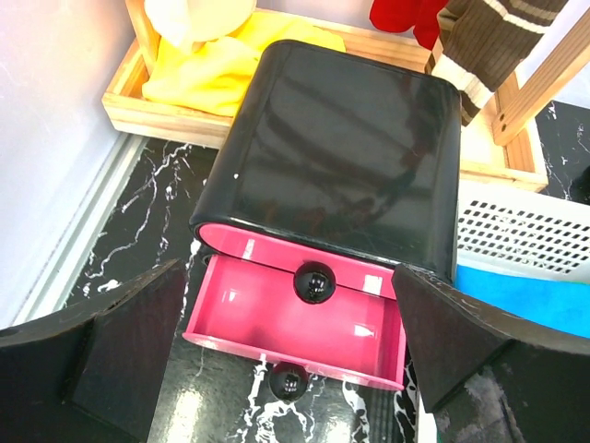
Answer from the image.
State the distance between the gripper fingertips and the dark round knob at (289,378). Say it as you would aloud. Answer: fifteen centimetres
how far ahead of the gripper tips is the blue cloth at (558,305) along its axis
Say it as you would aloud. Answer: eight centimetres
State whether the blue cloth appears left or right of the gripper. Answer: right
